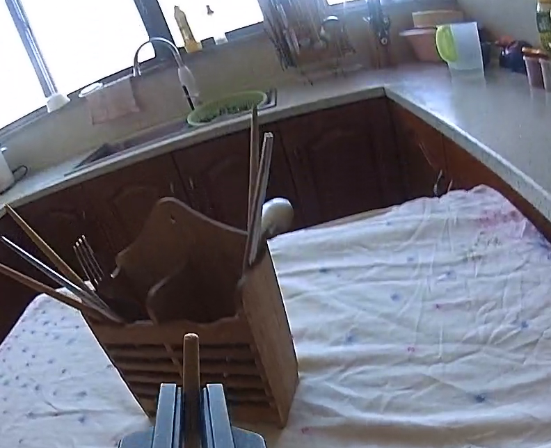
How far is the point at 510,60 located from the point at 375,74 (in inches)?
20.34

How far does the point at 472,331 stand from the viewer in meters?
0.36

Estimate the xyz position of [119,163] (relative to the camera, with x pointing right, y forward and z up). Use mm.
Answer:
(-515, 1367, 215)

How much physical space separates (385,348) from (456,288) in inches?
4.51

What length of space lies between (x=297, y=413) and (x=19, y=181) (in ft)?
6.57

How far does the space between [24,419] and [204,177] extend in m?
1.08

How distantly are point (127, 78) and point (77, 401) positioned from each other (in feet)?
5.41

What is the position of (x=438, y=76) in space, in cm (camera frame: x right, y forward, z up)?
(51.6, 120.6, 45.8)

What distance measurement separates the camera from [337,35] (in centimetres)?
152.0

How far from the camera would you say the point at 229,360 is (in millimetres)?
304

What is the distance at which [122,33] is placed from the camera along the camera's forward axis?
6.141ft

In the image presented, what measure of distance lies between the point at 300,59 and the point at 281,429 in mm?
1489

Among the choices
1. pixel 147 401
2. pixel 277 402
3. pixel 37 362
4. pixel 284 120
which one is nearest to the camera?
pixel 277 402

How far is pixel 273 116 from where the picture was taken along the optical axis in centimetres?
131.1

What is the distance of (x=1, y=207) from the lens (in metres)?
1.41

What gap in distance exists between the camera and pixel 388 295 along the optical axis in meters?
0.45

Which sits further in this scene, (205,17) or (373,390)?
(205,17)

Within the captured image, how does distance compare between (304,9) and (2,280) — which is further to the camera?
(304,9)

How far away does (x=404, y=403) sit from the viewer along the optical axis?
31.7 centimetres

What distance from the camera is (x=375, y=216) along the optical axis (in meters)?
0.60

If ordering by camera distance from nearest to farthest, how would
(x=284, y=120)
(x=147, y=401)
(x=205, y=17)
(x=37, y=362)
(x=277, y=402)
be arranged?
(x=277, y=402)
(x=147, y=401)
(x=37, y=362)
(x=284, y=120)
(x=205, y=17)

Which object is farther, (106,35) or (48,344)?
(106,35)

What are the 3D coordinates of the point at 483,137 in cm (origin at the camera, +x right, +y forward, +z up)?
(35.8, 66.0, 15.4)
